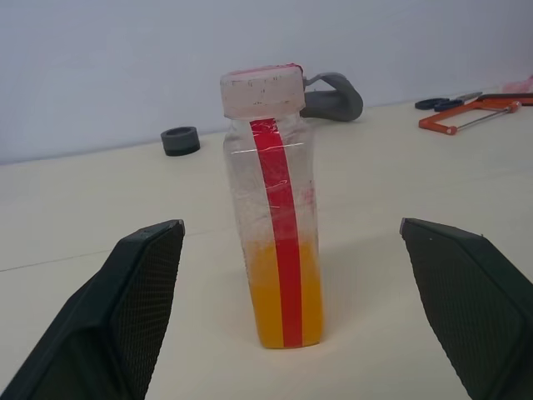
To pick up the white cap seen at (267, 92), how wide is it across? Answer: Roughly 20 mm.
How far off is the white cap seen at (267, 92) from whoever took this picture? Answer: It's about 138 mm away.
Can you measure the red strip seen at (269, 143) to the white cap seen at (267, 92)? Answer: Best guess: 22 mm.
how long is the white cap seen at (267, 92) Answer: 36 mm or so.
